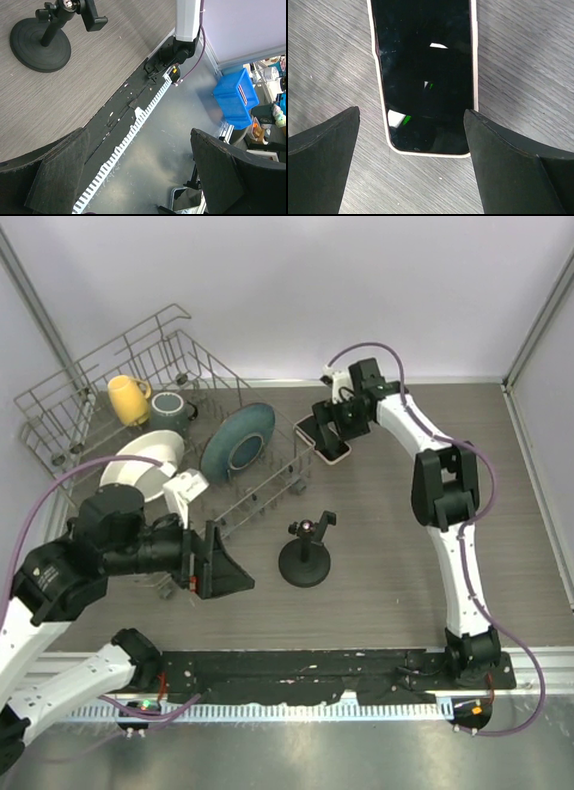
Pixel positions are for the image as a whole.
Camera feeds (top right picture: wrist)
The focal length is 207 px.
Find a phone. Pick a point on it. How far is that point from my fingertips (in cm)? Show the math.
Where the fingertips would meet: at (410, 112), depth ≈ 14.9 cm
Phone: at (422, 56), depth ≈ 15.1 cm
Ahead = object depth - fingertip depth = 15.1 - 14.9 = 0.2 cm
Right of the fingertips ≈ 0.8 cm
Down from the fingertips ≈ -4.1 cm
Total distance = sqrt(ahead^2 + right^2 + down^2) = sqrt(0.2^2 + 0.8^2 + (-4.1)^2) = 4.2 cm
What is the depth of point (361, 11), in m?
0.166
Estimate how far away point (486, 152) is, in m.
0.103
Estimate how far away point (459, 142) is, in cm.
16.1
